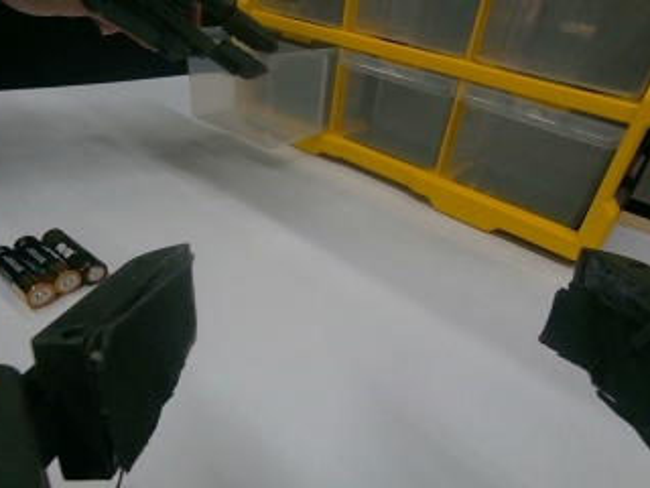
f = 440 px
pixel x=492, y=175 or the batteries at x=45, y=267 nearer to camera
batteries at x=45, y=267
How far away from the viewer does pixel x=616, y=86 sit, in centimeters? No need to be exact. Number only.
28
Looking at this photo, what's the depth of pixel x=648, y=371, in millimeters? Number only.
74
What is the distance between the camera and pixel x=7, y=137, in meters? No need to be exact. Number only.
0.40
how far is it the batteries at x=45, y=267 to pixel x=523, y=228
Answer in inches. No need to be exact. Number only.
12
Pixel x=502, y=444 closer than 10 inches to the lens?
Yes.
